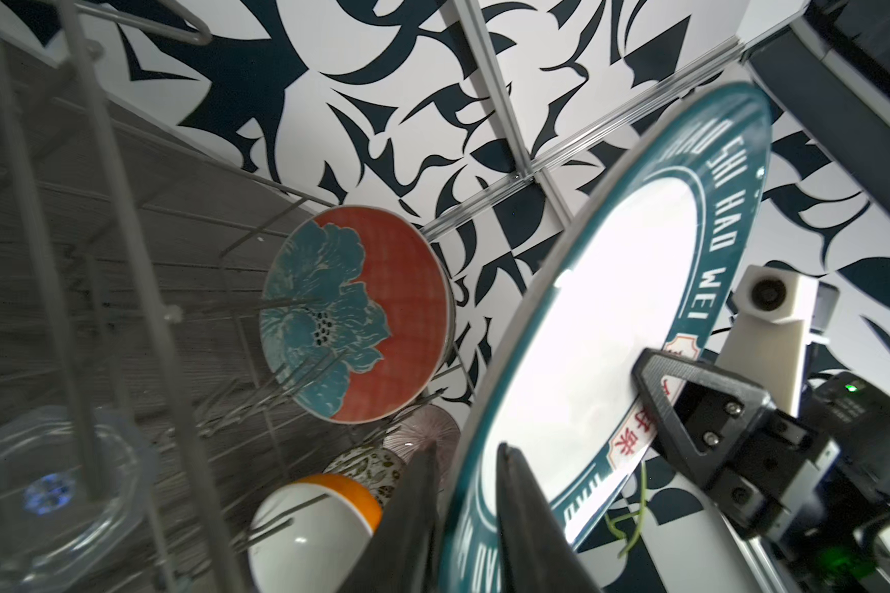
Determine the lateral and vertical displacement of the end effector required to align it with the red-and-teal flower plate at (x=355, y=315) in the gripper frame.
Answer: 11.7 cm left / 11.8 cm down
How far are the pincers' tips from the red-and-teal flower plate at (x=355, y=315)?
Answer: 30.5 cm
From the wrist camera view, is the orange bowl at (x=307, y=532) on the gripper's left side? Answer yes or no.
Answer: yes
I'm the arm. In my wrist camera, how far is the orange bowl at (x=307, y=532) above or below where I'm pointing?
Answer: 22.3 cm down
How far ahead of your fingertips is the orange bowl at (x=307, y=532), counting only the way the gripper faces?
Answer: 10.4 cm
